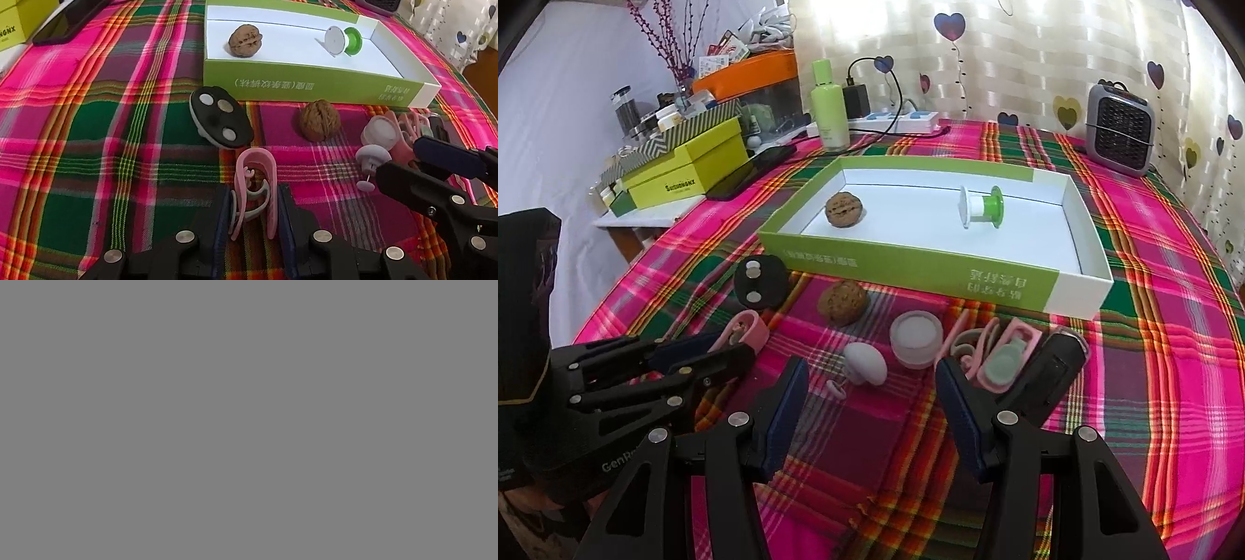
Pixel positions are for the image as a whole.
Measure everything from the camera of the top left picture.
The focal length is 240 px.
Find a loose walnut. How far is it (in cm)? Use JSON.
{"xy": [319, 120], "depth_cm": 15.2}
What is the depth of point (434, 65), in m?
0.323
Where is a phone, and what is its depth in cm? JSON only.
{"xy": [76, 16], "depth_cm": 22.9}
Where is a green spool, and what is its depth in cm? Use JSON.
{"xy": [342, 41], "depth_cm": 22.7}
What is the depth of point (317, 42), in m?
0.262
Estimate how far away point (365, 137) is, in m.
0.165
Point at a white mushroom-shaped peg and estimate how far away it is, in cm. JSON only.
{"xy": [373, 156], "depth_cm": 13.6}
